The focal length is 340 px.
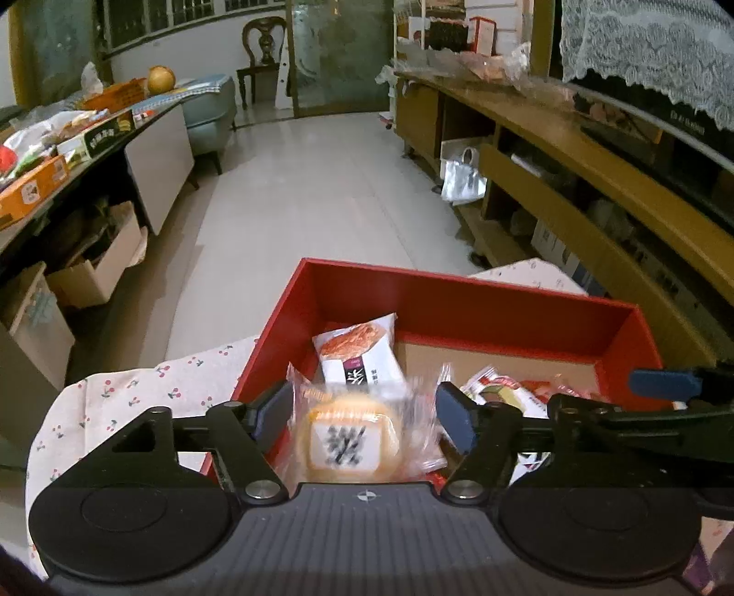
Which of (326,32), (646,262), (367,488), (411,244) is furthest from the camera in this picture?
(326,32)

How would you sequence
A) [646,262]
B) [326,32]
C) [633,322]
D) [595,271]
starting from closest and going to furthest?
[633,322] < [646,262] < [595,271] < [326,32]

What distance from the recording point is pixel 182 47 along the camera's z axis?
2.198 metres

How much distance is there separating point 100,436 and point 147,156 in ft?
2.675

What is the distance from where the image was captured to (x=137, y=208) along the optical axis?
69.8cm

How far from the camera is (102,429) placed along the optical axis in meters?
0.211

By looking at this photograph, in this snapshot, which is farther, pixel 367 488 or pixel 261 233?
pixel 261 233

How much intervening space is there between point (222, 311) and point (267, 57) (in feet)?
9.863

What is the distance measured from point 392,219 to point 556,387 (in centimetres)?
84.0

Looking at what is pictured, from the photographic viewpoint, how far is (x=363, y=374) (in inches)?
8.71

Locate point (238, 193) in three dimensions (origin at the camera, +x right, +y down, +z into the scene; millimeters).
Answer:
(-483, -440, 1175)

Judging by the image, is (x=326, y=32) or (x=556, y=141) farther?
(x=326, y=32)

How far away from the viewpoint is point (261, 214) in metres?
1.041

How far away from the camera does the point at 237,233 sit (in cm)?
96.3

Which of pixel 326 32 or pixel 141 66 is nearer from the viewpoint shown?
pixel 326 32

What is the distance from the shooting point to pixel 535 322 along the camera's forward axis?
252mm

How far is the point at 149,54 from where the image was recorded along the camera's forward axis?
2112mm

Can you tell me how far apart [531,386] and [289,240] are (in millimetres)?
813

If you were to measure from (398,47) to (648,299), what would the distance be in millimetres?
1704

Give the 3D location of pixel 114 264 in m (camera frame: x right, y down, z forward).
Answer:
(-0.528, -0.097, 0.574)

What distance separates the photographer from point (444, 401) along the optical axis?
0.124 m

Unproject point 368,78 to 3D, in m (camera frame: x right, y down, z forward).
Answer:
(0.008, -1.644, 2.032)

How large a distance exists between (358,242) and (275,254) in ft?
0.729
